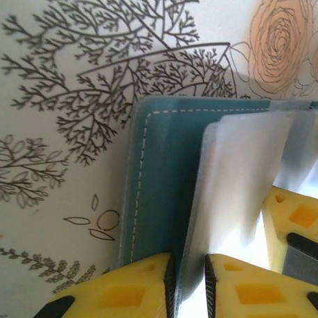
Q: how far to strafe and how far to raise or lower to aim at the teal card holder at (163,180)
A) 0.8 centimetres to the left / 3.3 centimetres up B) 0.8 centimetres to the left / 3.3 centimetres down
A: A
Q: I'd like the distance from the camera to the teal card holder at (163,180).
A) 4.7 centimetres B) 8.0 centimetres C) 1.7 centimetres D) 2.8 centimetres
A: B
